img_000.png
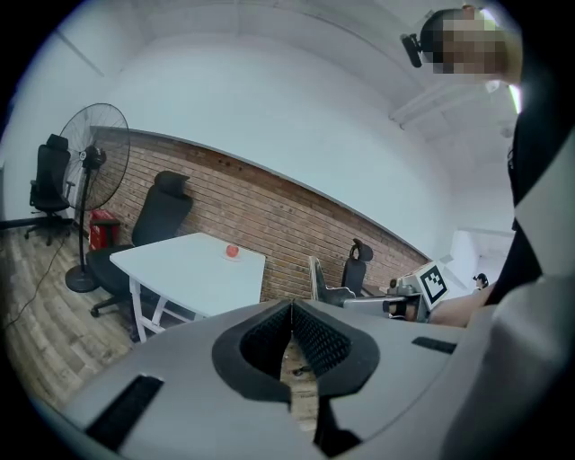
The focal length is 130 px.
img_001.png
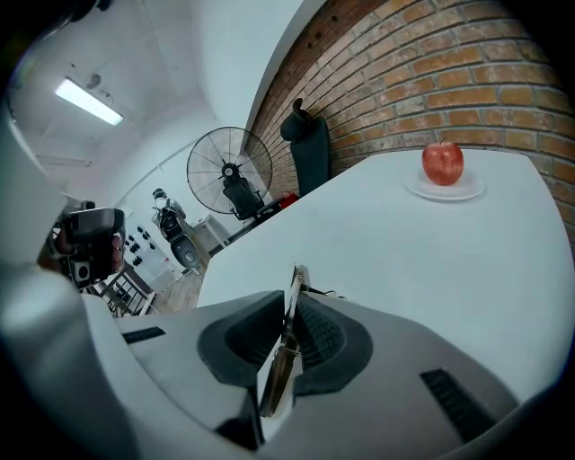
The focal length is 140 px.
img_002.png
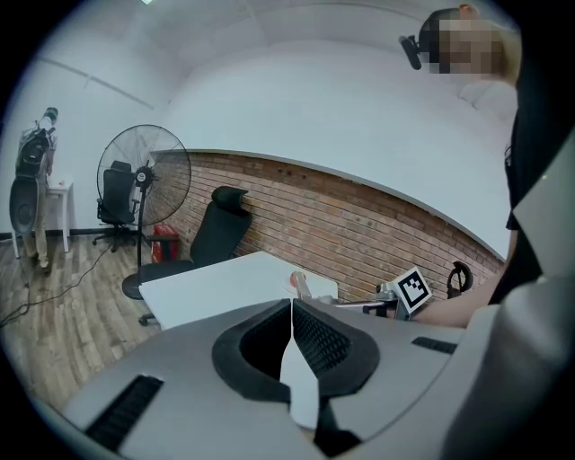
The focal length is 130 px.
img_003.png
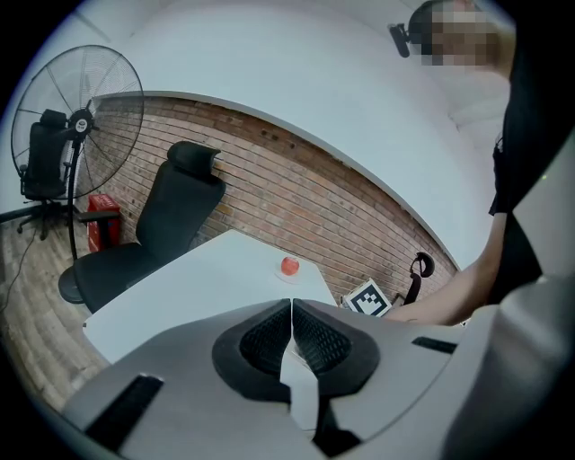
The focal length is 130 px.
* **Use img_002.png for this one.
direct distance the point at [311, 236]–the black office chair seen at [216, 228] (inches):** 28.8
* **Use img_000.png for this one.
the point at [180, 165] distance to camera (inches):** 37.7
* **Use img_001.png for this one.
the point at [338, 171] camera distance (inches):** 32.3
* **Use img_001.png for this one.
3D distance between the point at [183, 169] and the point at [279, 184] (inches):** 80.9
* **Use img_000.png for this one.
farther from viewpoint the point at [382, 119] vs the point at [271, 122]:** point at [382, 119]
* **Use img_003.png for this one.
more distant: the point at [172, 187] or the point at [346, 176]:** point at [346, 176]
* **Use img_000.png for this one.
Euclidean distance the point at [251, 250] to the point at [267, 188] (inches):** 21.8
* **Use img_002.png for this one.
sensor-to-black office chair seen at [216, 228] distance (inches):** 38.4
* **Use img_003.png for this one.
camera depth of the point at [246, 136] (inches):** 28.4
